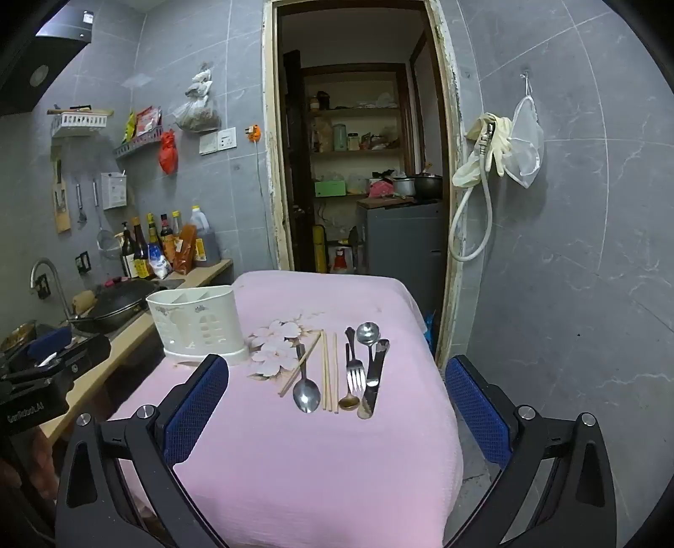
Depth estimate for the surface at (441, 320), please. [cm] 115.8
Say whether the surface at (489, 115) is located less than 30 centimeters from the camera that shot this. No
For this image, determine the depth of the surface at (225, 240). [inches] 39.8
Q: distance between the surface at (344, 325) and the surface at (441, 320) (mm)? 819
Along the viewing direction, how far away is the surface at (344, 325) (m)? 0.510
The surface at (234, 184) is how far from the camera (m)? 0.920
